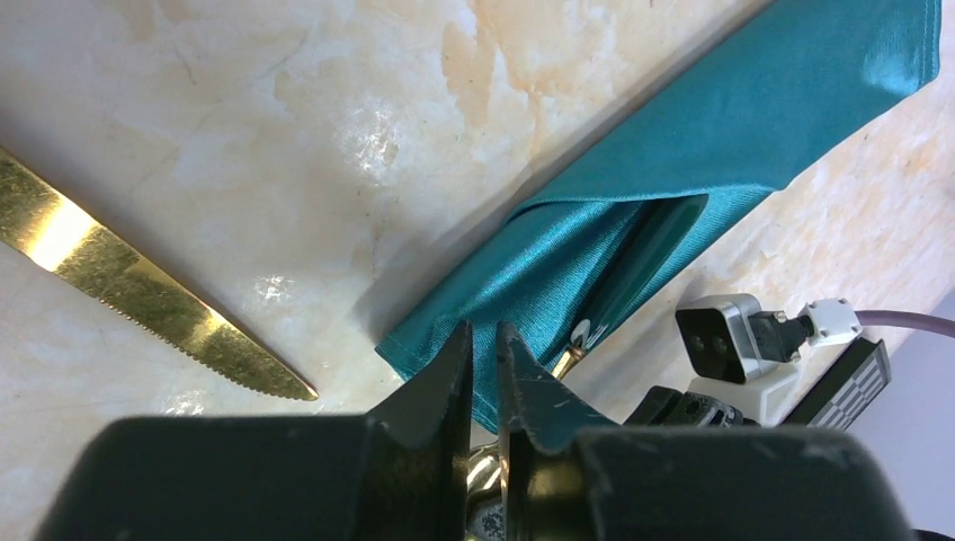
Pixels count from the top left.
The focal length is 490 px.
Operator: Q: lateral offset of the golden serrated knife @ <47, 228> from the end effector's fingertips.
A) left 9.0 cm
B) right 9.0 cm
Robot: A)
